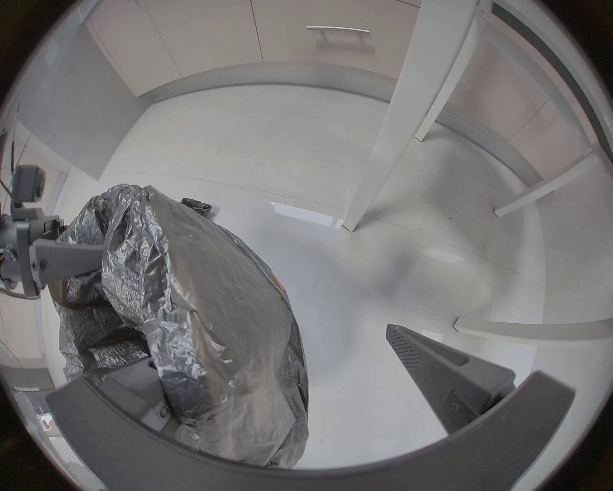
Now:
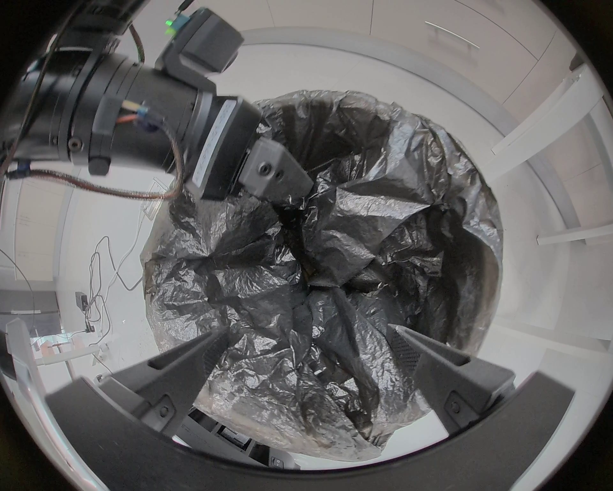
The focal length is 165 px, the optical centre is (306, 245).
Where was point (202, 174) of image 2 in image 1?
moved
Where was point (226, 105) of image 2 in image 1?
moved
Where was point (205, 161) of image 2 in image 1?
moved
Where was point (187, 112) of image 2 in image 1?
moved
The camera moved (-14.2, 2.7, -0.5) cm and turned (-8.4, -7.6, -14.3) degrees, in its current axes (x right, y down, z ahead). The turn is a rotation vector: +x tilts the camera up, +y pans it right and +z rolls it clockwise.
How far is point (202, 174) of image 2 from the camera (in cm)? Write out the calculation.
In image 1: it moved, so can't triangulate
Depth by eye ≈ 6.3 cm
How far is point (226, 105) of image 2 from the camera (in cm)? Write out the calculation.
In image 1: it moved, so can't triangulate
Depth by eye ≈ 5.3 cm
